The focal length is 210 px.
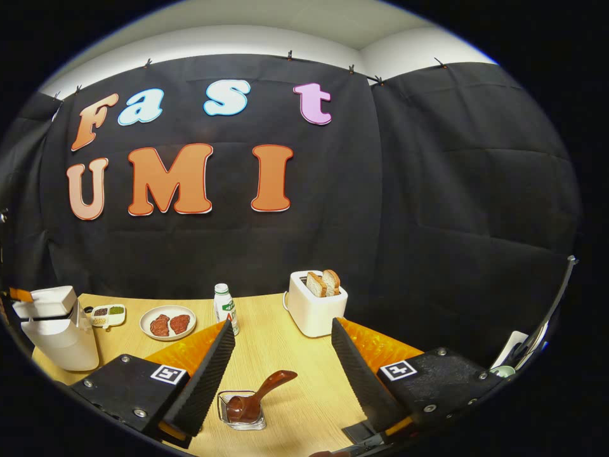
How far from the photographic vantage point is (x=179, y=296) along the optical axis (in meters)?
0.714

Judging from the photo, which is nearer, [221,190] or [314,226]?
[221,190]

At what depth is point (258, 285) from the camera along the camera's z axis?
84.0 centimetres

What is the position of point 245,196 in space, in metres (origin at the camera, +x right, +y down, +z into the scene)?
(-0.225, -0.141, 0.747)

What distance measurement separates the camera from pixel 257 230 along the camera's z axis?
2.595 feet

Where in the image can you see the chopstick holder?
(248, 425)

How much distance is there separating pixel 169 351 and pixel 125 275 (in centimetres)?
89.4

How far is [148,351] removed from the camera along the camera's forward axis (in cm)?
32.6

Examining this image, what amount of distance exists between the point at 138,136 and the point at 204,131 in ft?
0.968

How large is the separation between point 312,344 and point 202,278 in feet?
1.776

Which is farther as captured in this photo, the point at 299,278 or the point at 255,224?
the point at 255,224

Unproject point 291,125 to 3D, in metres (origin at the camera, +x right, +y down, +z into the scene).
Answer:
(-0.041, -0.491, 0.751)

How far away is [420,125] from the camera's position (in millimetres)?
695

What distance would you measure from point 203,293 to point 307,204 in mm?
628

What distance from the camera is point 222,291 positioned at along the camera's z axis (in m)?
0.462

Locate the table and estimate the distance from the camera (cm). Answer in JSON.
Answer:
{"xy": [277, 330], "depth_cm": 53.6}

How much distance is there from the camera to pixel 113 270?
581 millimetres

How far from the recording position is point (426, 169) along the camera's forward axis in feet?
2.310
